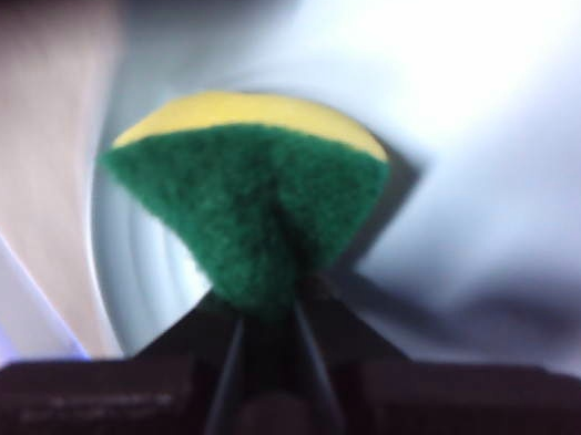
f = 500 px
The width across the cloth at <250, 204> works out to 46 mm.
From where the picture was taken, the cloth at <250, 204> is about 99 mm away.
